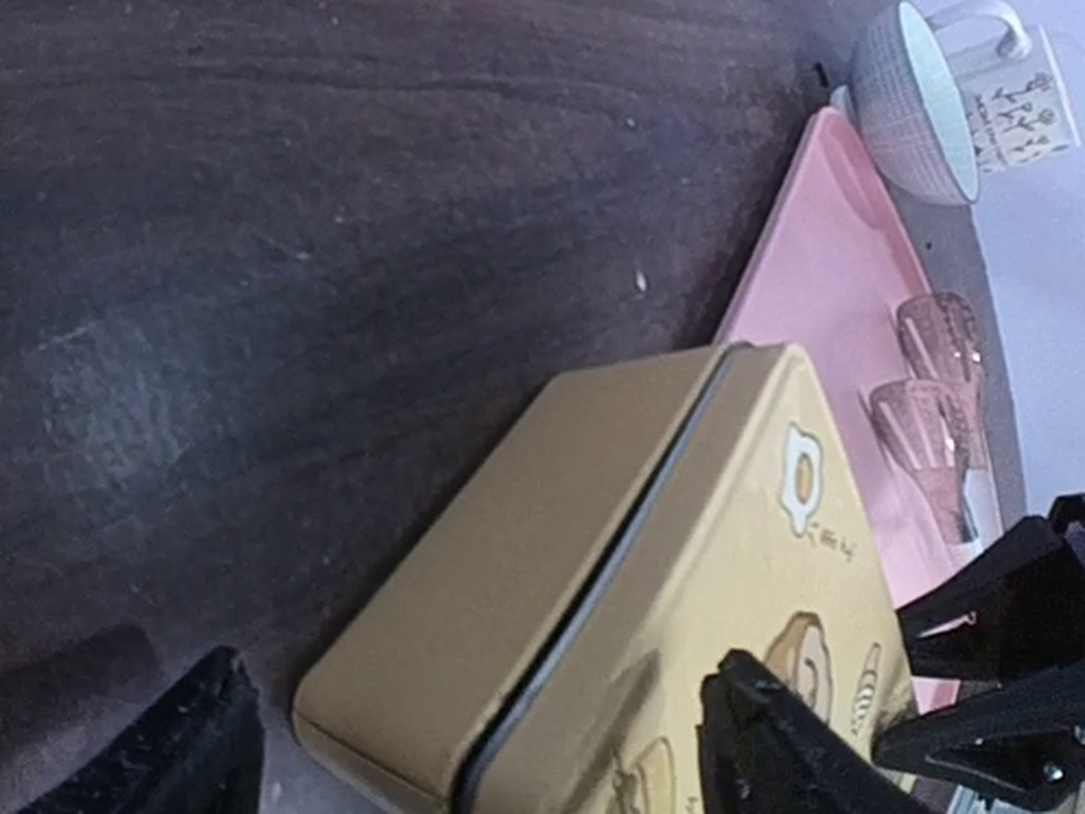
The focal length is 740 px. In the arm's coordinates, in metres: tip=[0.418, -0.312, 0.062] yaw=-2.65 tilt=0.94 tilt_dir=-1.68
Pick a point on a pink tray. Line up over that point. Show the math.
Pink tray: pixel (832, 272)
Spot straight below the gripper: (413, 674)
Gap right in the image ~ 0.235 m
Gap up in the image ~ 0.131 m
Image right, in the arm's axes = (cos(yaw), sin(yaw)) = (cos(-2.65), sin(-2.65)) = (-0.882, -0.472)
Image up, in the arm's axes = (-sin(yaw), cos(yaw)) = (0.472, -0.882)
Move = gap right * image right + gap up * image up = 0.235 * (-0.882, -0.472) + 0.131 * (0.472, -0.882) = (-0.145, -0.226) m
New position = tip + move = (0.418, -0.312) + (-0.145, -0.226) = (0.273, -0.538) m
Length of the move = sqrt((-0.145)**2 + (-0.226)**2) = 0.269 m
Lined up already (within 0.02 m)? 0.269 >= 0.02, so no
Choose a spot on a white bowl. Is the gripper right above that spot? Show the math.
White bowl: pixel (904, 103)
Spot straight below the gripper: (413, 674)
Gap right in the image ~ 0.245 m
Gap up in the image ~ 0.203 m
Image right, in the arm's axes = (cos(yaw), sin(yaw)) = (cos(-2.65), sin(-2.65)) = (-0.882, -0.472)
Image up, in the arm's axes = (-sin(yaw), cos(yaw)) = (0.472, -0.882)
Move = gap right * image right + gap up * image up = 0.245 * (-0.882, -0.472) + 0.203 * (0.472, -0.882) = (-0.120, -0.295) m
New position = tip + move = (0.418, -0.312) + (-0.120, -0.295) = (0.298, -0.607) m
Length of the move = sqrt((-0.120)**2 + (-0.295)**2) = 0.318 m
Lined up (within 0.02 m)? 0.318 >= 0.02, so no
